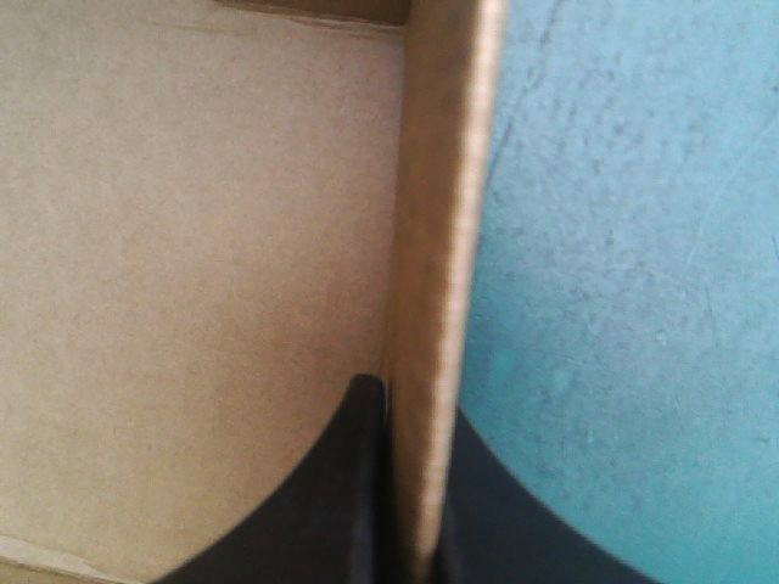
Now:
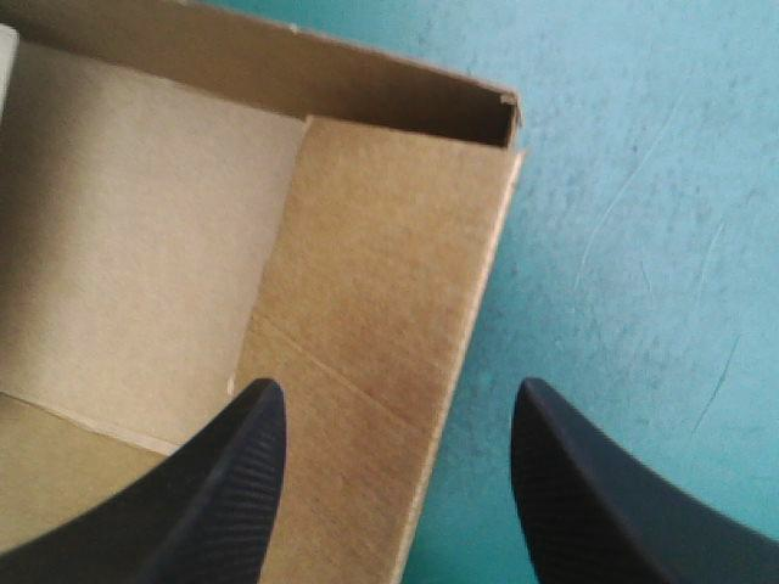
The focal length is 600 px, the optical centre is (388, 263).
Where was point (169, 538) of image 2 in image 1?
on the gripper
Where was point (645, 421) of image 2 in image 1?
[765, 440]
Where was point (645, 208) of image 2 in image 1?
out of view
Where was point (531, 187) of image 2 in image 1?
[638, 132]
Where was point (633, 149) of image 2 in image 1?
[773, 89]
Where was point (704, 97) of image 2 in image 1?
out of view
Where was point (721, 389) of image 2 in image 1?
out of view
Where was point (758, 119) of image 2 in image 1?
out of view
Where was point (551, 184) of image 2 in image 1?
[665, 129]
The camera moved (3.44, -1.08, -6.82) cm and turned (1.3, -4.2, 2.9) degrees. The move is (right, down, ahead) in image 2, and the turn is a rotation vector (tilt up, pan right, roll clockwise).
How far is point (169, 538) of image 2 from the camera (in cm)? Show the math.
Same point in image 1: it moves with the camera, so can't triangulate
Estimated depth ≈ 6.8 cm
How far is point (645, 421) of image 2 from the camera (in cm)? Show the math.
Same point in image 1: (765, 440)
Lens distortion: small
Corrected for the turn = (765, 440) rotated by (-1.3, 4.2, -2.9) degrees = (842, 443)
Shift in x = 842 - 645 = 197 px
Pixels from centre = 842 - 388 = 454 px
Depth = (focal length · move right - pixels from centre · move ahead) / shift = (600 · 3.44 - 454 · (-6.82)) / 197 = (2064 - (-3096.28)) / 197 = 5160.28 / 197 = 26.2 cm
